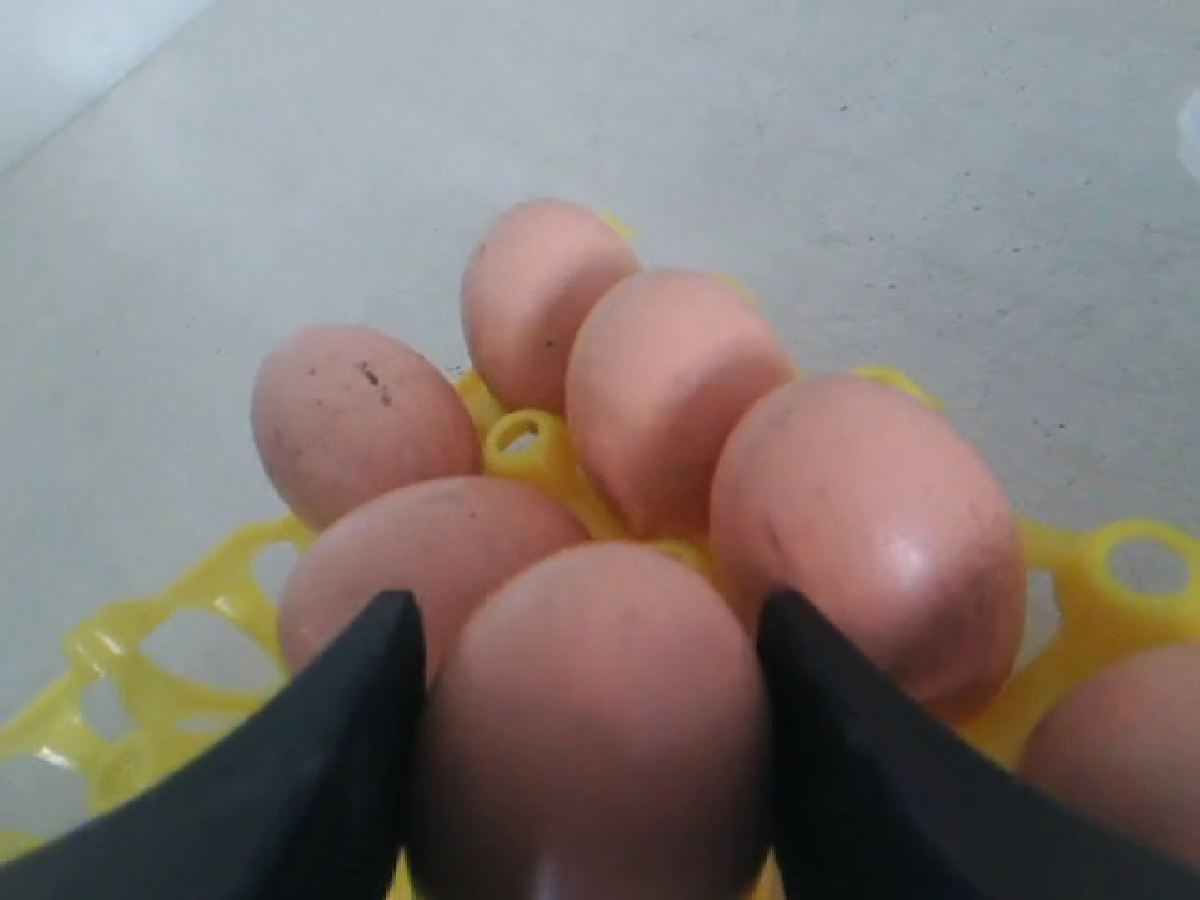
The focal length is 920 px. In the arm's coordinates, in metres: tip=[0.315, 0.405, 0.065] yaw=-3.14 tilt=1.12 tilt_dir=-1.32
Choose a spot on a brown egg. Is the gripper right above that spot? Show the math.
Brown egg: at (591, 722)
Where the gripper would land: (593, 656)
Error right in the picture ~ 0.011 m
Error up in the picture ~ -0.019 m
Picture right, in the arm's axes = (cos(yaw), sin(yaw)) = (cos(-3.14), sin(-3.14)) = (-1.000, -0.002)
Picture up, in the arm's axes = (-sin(yaw), cos(yaw)) = (0.002, -1.000)
Move = error right * picture right + error up * picture up = 0.011 * (-1.000, -0.002) + (-0.019) * (0.002, -1.000) = (-0.011, 0.019) m
Target = tip + move = (0.315, 0.405) + (-0.011, 0.019) = (0.304, 0.424) m
Length of the move = sqrt((-0.011)**2 + 0.019**2) = 0.022 m
Lined up (within 0.02 m)? 0.022 >= 0.02, so no
